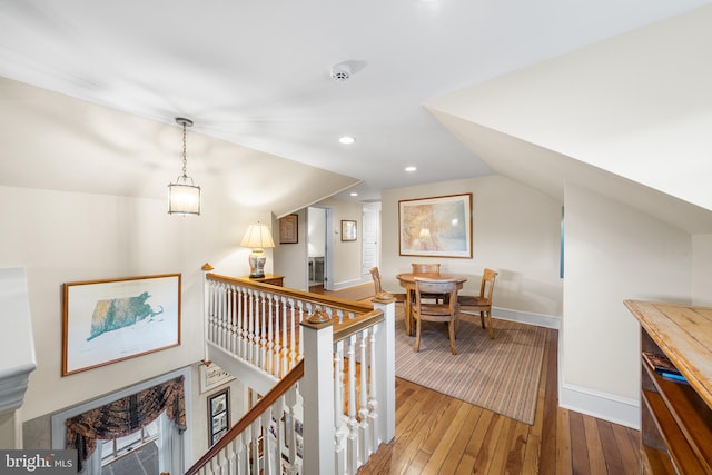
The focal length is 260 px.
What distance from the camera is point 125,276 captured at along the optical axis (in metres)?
2.69

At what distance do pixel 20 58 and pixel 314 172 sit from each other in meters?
2.61

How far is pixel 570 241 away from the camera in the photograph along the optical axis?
6.72 feet

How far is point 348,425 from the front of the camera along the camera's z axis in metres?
1.42

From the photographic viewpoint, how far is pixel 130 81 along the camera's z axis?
1.59 meters

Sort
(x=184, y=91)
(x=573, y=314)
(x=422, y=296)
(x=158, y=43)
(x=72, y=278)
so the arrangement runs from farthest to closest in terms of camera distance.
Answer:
(x=422, y=296) > (x=72, y=278) > (x=573, y=314) > (x=184, y=91) > (x=158, y=43)

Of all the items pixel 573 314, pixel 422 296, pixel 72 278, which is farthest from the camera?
pixel 422 296

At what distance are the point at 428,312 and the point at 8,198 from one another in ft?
13.1

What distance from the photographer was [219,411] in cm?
372

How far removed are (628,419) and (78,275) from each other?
15.4ft

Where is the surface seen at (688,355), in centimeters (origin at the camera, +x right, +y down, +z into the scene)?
(116, 41, 91)

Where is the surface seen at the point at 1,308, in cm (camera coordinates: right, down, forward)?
(-165, 33, 121)

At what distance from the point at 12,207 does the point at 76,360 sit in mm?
1458

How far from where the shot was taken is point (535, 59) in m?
1.38

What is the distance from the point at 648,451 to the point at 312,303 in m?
2.07

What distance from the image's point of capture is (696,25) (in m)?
1.06

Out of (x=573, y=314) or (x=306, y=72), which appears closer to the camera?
(x=306, y=72)

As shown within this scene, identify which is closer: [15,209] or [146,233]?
[15,209]

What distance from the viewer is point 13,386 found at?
2.06 feet

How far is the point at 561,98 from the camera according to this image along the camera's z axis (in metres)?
1.37

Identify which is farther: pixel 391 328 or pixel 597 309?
pixel 597 309

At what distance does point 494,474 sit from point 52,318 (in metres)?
3.67

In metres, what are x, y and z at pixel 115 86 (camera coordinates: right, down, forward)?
(-1.51, -0.95, 1.63)
